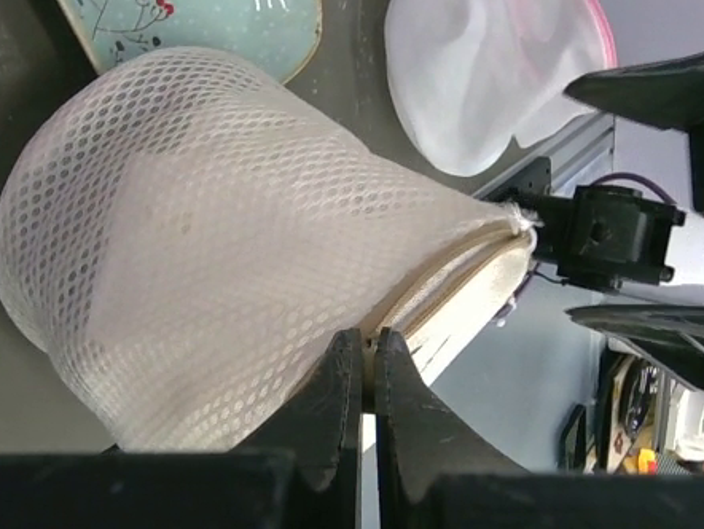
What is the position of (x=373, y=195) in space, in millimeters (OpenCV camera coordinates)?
(7, -22, 198)

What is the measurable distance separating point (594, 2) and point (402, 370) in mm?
319

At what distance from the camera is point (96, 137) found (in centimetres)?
22.6

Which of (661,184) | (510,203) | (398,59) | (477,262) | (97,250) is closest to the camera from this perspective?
(477,262)

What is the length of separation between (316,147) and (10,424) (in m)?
0.189

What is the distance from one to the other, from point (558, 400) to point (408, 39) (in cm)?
61.8

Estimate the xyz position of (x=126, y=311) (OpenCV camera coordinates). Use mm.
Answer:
(-71, 15, 197)

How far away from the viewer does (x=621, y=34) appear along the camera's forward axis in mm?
714

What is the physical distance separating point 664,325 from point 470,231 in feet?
0.271

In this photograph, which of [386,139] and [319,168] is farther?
[386,139]

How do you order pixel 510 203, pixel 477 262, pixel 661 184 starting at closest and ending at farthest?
pixel 477 262 < pixel 510 203 < pixel 661 184

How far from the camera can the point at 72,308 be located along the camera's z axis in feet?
0.680

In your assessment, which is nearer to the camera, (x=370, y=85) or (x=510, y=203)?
(x=370, y=85)

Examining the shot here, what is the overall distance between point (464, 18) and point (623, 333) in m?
0.226

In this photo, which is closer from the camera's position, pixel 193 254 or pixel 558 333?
pixel 193 254

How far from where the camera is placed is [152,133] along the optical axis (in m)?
0.222

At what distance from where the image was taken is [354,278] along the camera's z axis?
0.178 meters

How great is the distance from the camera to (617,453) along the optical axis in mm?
1008

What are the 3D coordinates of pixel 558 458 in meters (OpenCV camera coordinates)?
(0.302, 0.284, 0.901)

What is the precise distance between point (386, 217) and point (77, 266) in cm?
10.6

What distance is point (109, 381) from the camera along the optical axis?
19.7 cm

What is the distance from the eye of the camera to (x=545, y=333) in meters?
0.759

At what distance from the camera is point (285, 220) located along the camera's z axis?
19.6 centimetres
